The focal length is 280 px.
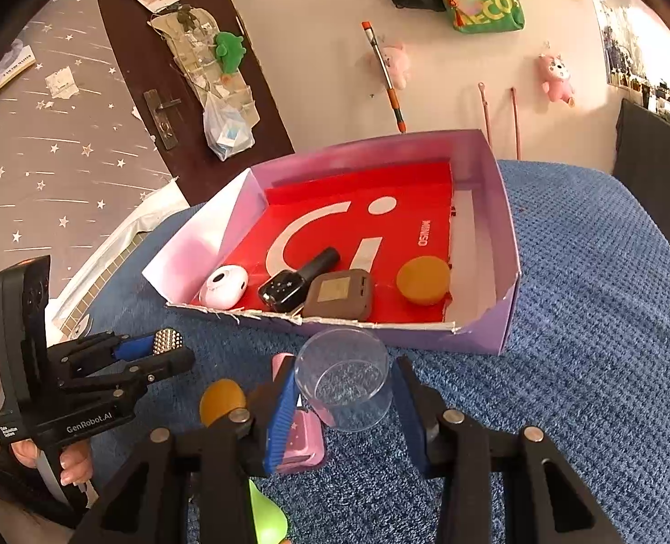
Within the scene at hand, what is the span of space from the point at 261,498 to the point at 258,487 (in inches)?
0.87

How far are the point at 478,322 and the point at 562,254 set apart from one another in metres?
0.137

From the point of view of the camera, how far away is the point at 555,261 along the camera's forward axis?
17.0 cm

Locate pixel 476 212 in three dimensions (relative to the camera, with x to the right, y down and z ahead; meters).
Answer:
(0.138, -0.061, 0.244)

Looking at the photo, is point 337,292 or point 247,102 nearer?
point 337,292

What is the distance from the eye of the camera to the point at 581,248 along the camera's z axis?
0.551 ft

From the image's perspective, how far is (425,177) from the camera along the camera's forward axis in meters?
0.290

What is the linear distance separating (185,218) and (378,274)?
526 millimetres

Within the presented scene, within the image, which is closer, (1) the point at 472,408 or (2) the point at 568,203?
(1) the point at 472,408

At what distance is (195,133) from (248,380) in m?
1.079

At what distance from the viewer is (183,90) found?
0.803m

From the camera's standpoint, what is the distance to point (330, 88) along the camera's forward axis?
119.1cm

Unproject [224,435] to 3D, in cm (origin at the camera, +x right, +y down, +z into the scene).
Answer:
(-3.1, 4.4, 6.3)

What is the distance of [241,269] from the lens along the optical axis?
261mm

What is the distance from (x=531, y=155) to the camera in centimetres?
101.6

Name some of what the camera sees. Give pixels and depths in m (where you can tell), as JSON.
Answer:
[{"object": "pink bottle", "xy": [299, 441], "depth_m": 0.125}, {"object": "clear plastic cup", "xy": [344, 378]}]

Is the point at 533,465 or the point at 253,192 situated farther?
the point at 253,192

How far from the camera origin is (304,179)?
0.359m
